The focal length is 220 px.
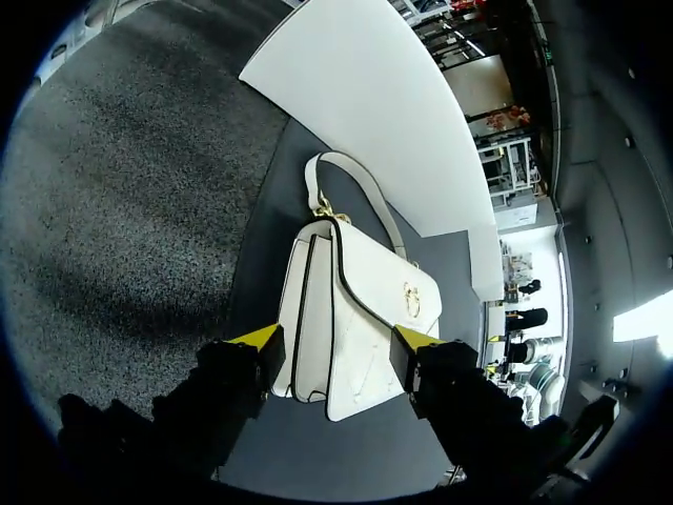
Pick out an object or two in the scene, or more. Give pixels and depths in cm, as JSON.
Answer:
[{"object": "bag", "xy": [358, 304], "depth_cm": 13.9}]

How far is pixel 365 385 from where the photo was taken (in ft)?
0.422

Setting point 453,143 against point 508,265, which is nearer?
point 453,143

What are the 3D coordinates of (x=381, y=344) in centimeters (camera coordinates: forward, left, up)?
(15.0, -3.3, -6.8)

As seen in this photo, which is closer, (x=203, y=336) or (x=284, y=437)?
(x=203, y=336)

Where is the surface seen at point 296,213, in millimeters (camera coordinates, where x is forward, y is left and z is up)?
(193, 35, 33)

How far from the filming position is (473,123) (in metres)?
2.448

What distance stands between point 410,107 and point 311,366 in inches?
8.58

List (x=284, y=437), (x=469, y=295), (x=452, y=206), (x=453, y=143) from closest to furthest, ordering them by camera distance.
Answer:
(x=284, y=437), (x=453, y=143), (x=452, y=206), (x=469, y=295)

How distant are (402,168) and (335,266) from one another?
16.9 centimetres

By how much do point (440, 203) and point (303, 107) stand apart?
21.7 centimetres

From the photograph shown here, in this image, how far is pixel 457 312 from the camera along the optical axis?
58.2 cm

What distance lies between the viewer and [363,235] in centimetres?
16.3

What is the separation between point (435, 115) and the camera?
0.162 m

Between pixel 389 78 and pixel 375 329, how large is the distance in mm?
199

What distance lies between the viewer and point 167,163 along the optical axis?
113 millimetres

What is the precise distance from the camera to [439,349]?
0.077 m

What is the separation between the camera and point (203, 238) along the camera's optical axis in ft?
0.428
